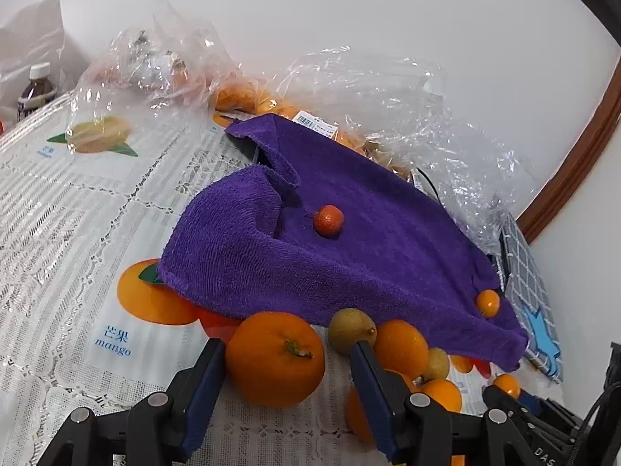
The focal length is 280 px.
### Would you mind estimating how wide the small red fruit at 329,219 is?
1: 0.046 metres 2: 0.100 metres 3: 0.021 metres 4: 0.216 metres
3: 0.021 metres

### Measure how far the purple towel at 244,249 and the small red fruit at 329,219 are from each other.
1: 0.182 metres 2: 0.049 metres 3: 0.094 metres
3: 0.094 metres

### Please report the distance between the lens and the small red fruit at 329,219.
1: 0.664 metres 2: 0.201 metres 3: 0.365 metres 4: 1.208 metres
2: 0.201 metres

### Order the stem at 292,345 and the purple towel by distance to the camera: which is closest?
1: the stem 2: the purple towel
1: the stem

